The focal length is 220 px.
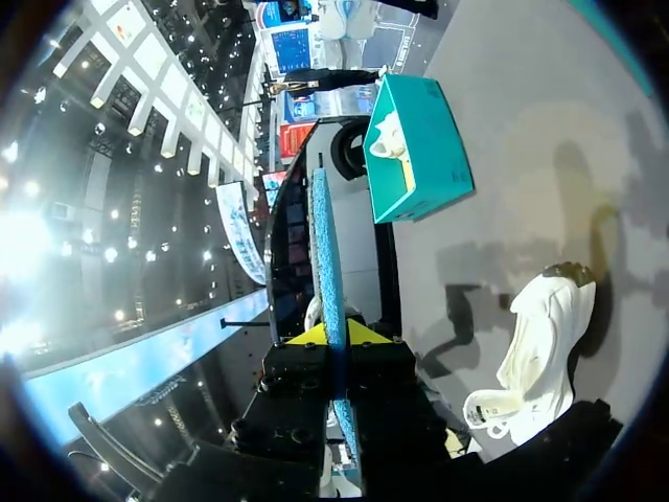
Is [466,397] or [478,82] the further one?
[466,397]

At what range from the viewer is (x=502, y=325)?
1.027 feet

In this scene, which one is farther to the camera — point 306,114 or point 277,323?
point 306,114

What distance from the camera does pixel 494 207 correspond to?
12.95 inches

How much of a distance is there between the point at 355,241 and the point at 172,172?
526.3cm

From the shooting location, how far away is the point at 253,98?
6.15 meters

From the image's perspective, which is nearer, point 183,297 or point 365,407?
point 365,407

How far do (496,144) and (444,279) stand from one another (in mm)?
381

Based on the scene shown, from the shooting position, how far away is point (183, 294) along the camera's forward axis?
467.1cm

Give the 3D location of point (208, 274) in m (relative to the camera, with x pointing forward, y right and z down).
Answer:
(5.535, -3.749, 0.958)

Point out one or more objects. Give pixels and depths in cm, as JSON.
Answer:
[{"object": "insole", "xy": [325, 241], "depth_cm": 9.7}]

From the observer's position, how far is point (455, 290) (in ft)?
1.64

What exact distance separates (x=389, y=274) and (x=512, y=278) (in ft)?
8.16

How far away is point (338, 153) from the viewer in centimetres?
278.3

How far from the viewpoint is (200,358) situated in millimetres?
4656

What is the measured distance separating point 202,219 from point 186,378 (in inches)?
176.67

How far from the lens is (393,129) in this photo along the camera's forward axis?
1.748 ft

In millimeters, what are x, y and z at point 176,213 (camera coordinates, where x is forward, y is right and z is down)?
(4621, -4249, -709)
